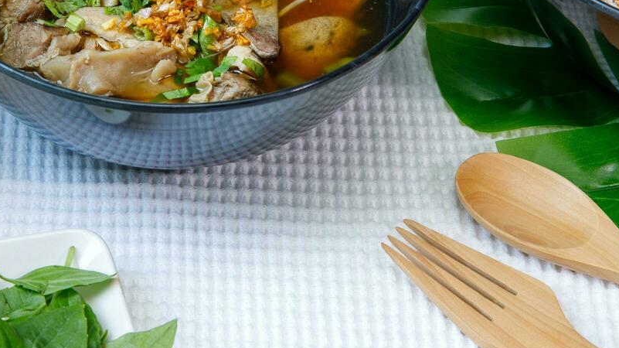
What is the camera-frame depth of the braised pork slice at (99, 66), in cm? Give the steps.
Edge pixels: (38, 70), (175, 69)
True size parallel to the image plane ~ 4.8 cm
Size in pixels = sqrt((175 - 38)**2 + (70 - 69)**2) = 137 px
Focal length ~ 1800 px
Distance = focal length * true size / size in pixels = 1800 * 4.8 / 137 = 63.1 cm
